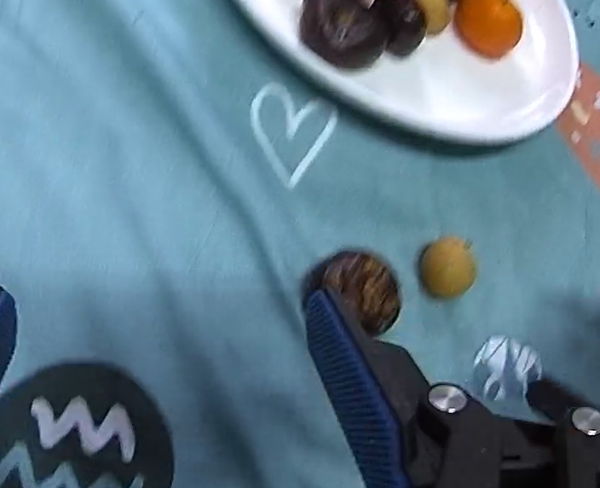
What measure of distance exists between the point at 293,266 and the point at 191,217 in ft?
0.16

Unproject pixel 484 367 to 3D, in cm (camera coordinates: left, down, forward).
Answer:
(-9.4, 6.3, 24.7)

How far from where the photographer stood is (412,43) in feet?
0.88

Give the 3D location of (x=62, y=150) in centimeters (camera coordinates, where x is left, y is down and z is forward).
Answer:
(10.5, -4.1, 21.4)

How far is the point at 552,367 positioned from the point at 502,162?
0.12 meters

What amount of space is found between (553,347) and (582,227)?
3.10 inches

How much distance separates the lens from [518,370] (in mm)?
253

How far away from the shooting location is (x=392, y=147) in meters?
0.26

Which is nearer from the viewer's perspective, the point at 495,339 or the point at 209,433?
the point at 209,433

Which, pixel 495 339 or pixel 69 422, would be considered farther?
pixel 495 339

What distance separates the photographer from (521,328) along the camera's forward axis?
260 mm

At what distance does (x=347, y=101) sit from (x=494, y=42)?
0.366 ft

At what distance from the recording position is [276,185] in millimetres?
240

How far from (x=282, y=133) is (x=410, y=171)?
0.224 feet

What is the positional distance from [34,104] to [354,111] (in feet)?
0.52

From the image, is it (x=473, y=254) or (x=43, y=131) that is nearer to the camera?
(x=43, y=131)

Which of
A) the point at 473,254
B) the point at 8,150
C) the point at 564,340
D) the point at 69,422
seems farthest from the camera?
the point at 564,340

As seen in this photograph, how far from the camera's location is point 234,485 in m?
0.20

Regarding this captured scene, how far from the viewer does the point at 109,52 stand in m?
0.23

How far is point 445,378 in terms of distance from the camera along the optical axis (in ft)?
0.78

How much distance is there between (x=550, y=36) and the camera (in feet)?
1.03

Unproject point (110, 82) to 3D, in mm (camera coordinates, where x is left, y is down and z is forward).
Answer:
(90, -77, 230)

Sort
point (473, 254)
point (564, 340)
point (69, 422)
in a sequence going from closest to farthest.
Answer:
1. point (69, 422)
2. point (473, 254)
3. point (564, 340)
